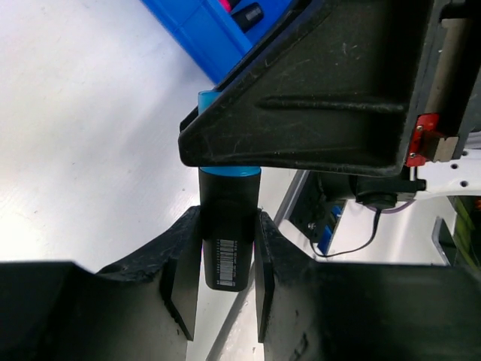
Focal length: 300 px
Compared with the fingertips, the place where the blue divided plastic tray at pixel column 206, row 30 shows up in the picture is higher.
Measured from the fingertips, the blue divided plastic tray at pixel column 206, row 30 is 23.9 centimeters away.
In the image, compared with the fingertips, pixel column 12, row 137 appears higher.
